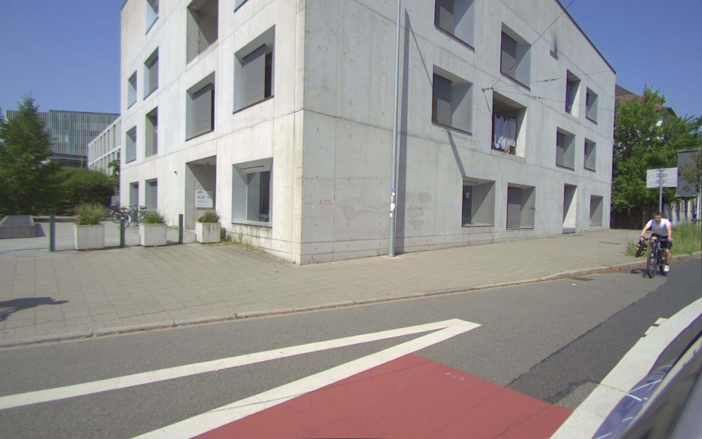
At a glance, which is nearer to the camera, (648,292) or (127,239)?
(648,292)

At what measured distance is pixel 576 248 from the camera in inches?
570

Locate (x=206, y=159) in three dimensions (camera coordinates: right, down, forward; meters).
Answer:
(-5.74, -2.20, 14.84)

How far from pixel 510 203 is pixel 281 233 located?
12378mm

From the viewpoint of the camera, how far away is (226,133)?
1267 centimetres

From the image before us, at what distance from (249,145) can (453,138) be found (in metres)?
7.47

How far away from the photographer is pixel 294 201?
31.0ft

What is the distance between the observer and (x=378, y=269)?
8995mm

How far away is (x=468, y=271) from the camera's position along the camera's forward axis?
30.6 feet

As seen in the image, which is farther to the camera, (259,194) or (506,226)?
(506,226)

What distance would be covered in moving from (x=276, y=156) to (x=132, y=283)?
16.0 ft

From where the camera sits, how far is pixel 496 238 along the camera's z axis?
1612 cm

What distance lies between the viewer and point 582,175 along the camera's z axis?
23642mm

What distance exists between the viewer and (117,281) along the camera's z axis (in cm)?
681

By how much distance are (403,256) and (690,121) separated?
108 ft

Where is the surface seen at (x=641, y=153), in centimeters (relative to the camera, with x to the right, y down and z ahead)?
(2364, -472, 2904)

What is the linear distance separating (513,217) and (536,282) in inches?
355

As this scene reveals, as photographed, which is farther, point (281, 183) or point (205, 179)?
point (205, 179)

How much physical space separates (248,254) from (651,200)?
35.2 m

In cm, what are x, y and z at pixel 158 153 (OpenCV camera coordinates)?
(-996, -312, 1923)

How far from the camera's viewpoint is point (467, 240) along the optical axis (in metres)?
14.5

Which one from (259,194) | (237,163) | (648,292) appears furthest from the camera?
(259,194)

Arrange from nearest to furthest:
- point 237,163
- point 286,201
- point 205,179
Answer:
1. point 286,201
2. point 237,163
3. point 205,179
